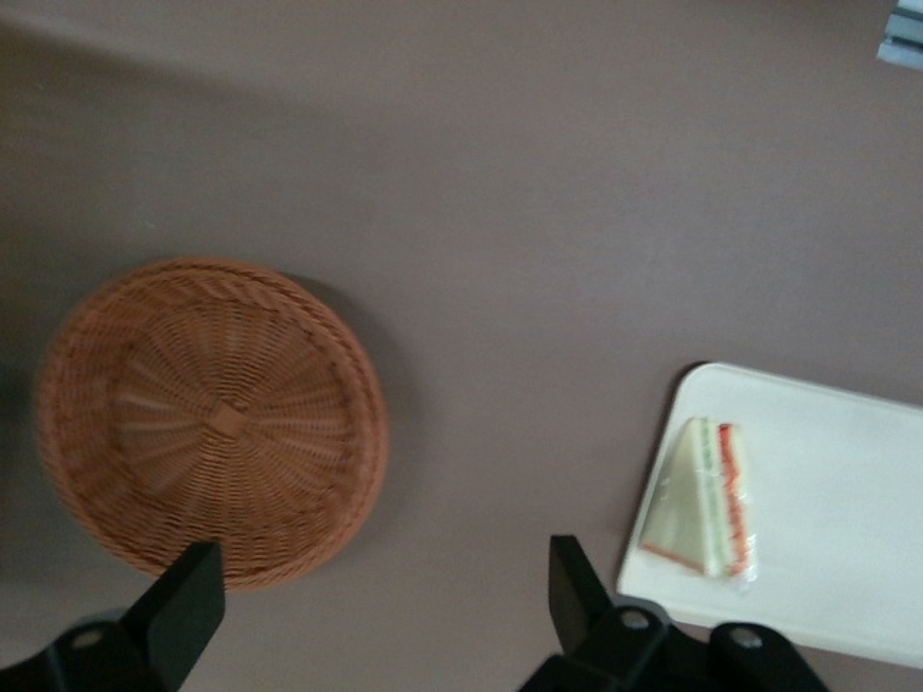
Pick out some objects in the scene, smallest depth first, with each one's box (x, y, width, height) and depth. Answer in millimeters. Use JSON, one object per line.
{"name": "brown wicker basket", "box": [37, 258, 350, 332], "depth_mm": 507}
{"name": "white tray", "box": [617, 363, 306, 304], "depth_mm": 552}

